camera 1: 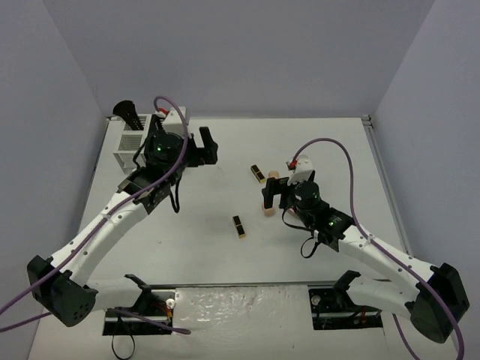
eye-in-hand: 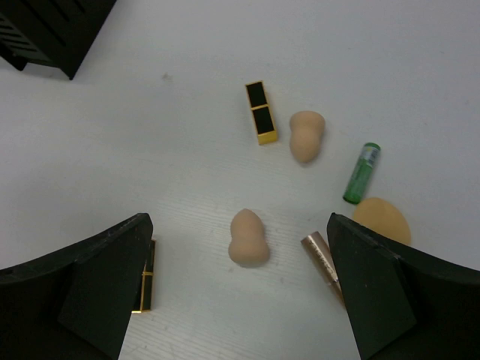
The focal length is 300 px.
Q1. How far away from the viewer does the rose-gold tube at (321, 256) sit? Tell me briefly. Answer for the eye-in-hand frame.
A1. Looks like 0.278 m.

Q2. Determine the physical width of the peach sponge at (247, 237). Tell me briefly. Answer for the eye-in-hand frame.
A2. 0.035 m

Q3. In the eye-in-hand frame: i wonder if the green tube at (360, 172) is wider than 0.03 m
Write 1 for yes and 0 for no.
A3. 0

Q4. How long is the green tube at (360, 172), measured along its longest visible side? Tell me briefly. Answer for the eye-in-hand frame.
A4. Roughly 0.068 m.

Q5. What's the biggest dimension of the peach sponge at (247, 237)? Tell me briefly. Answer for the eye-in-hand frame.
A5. Looks like 0.054 m.

